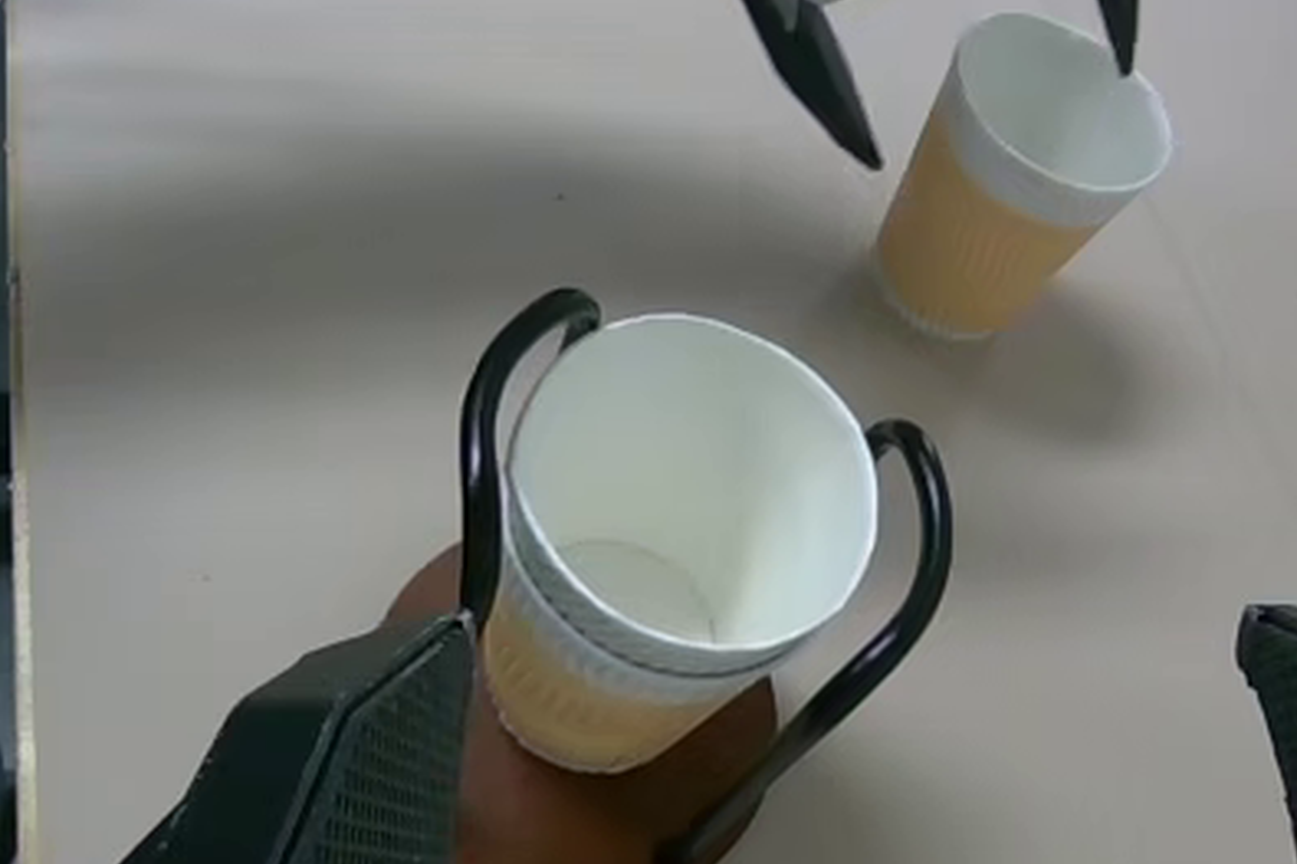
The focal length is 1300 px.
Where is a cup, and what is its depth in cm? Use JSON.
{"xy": [1019, 106], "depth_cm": 41.3}
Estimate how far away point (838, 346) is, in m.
0.426
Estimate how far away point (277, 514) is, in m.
0.336
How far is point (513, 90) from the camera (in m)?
0.434
